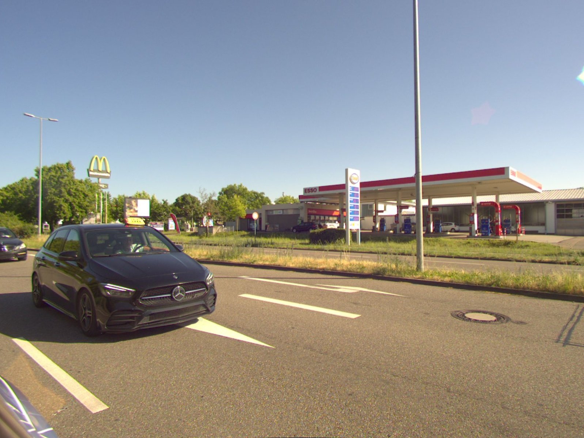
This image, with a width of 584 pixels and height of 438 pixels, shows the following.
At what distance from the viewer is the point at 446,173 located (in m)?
33.2

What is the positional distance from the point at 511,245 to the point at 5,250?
30.2 metres

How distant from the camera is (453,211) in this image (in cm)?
5546

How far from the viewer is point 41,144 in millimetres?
30571

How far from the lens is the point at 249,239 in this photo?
40.5 metres

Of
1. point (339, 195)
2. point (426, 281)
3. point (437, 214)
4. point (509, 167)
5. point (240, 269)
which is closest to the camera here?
point (426, 281)

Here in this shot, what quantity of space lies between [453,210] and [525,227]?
1006cm

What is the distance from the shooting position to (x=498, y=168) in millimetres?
30380

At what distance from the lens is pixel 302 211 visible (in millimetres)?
54292

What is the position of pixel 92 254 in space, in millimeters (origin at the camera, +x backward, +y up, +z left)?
(-6553, -609, 3516)

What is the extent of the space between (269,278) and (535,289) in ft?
20.4

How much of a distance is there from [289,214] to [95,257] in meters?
50.3

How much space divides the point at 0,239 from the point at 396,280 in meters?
17.1

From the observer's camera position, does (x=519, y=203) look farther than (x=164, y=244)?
Yes

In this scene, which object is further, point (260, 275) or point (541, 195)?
point (541, 195)

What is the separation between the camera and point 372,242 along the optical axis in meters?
34.3

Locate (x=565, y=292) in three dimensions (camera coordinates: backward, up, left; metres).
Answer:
(-6.84, -1.38, -5.28)

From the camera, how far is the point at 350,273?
10068mm

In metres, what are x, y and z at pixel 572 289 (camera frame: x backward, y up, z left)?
(-6.81, -1.31, -5.40)

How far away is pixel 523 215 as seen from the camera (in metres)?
49.0

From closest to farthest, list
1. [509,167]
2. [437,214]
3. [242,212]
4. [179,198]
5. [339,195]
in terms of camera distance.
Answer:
[509,167] → [242,212] → [339,195] → [437,214] → [179,198]

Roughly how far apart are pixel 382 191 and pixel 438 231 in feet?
36.3

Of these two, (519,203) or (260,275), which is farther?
(519,203)
